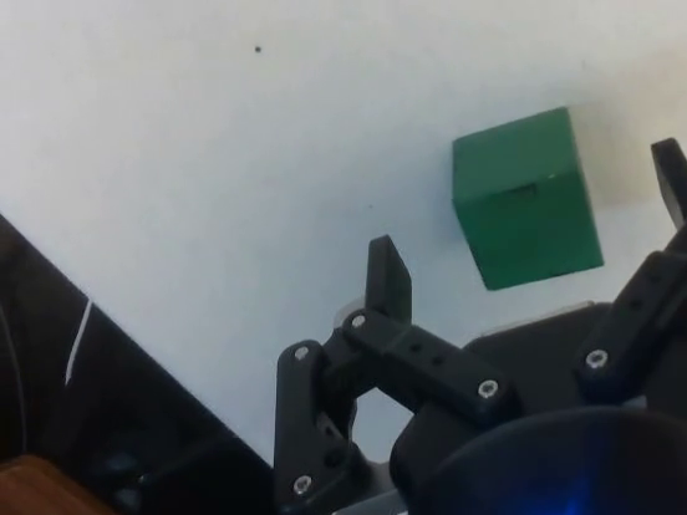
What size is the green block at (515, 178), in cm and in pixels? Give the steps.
Actual size ≈ 6.8 cm
Endpoints: (503, 124), (539, 279)
Size in the image = √((539 − 503)² + (279 − 124)²) = 159 px
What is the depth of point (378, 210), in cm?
35.8
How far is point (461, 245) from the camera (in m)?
0.367
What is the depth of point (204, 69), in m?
0.317
